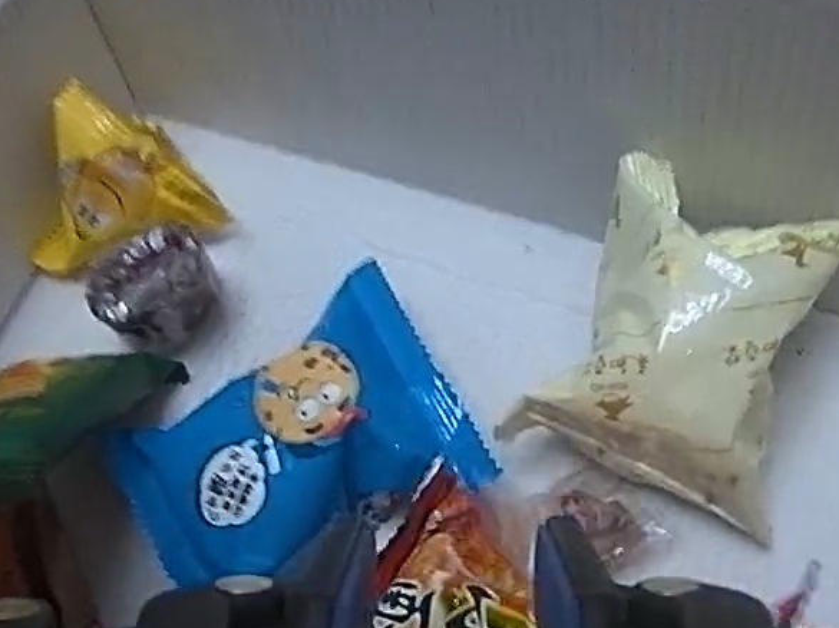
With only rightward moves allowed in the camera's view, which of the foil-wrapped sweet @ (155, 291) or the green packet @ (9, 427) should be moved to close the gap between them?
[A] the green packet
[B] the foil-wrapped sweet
A
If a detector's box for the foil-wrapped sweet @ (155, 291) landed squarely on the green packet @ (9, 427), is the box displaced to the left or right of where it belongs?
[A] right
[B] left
B
